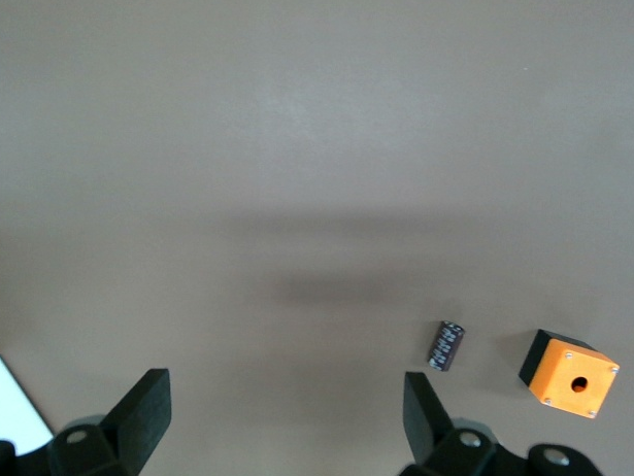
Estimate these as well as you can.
**Range to pixel (389, 317), in centimeters? Answer in JSON.**
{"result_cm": 54.7}

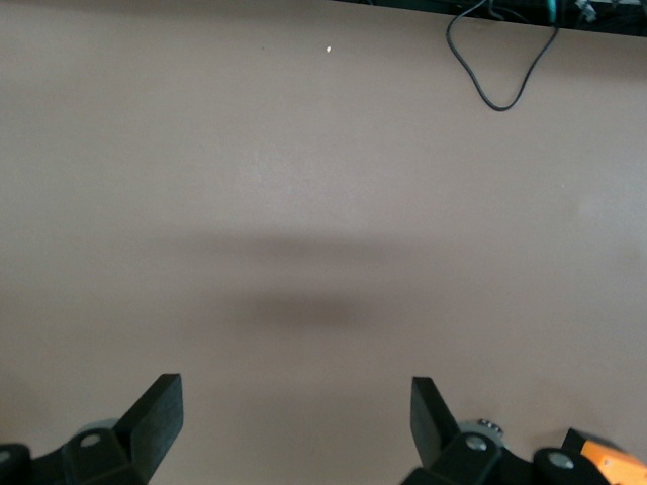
**Range to pixel (584, 191), in centimeters? Answer in JSON.**
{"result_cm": 51.6}

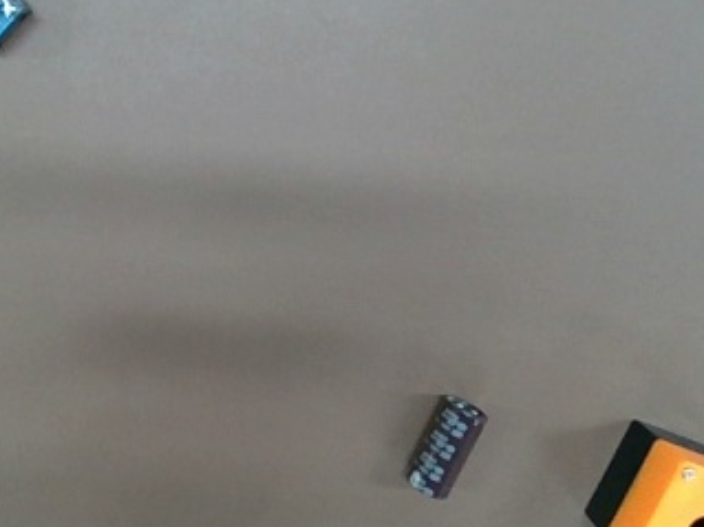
**Range to the orange cube at (694, 508), in centimeters? Answer in JSON.**
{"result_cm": 54.9}

